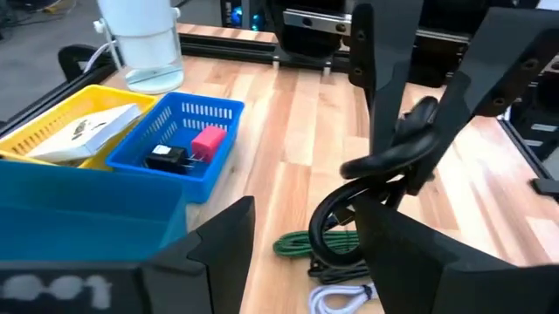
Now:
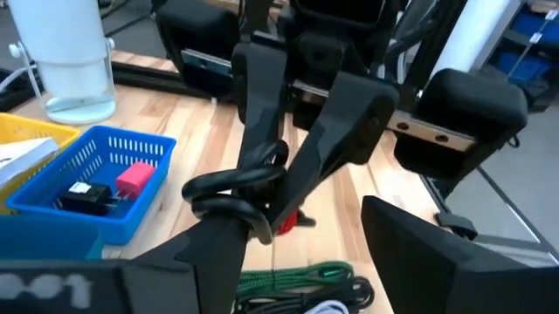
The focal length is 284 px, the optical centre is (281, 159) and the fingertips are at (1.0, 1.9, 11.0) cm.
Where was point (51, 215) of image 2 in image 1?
[142, 172]
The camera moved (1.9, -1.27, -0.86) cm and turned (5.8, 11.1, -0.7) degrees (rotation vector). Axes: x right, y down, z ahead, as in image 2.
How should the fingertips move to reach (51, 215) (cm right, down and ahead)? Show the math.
Match in image 1: (142, 172)
Lens distortion: small
With the camera's turn undone = (142, 172) rotated by (-5.8, -11.1, 0.7) degrees = (63, 202)
Parallax in y = 202 - 215 = -13 px
Pixels from centre = 202 - 159 = 43 px
Depth = (focal length * move down - pixels from centre * move ahead) / parallax = (284 * (-1.27) - 43 * (-0.86)) / (-13) = (-360.68 - (-36.98)) / (-13) = -323.7 / (-13) = 24.9 cm
Right of the camera: about -20.4 cm
Down from the camera: about 4.9 cm
Offset = (right, down, depth) - fingertips = (-20.4, 4.9, 24.9) - (1.0, 1.9, 11.0) = (-21.4, 3.0, 13.9) cm
If I closed now, would that point be between the fingertips? no
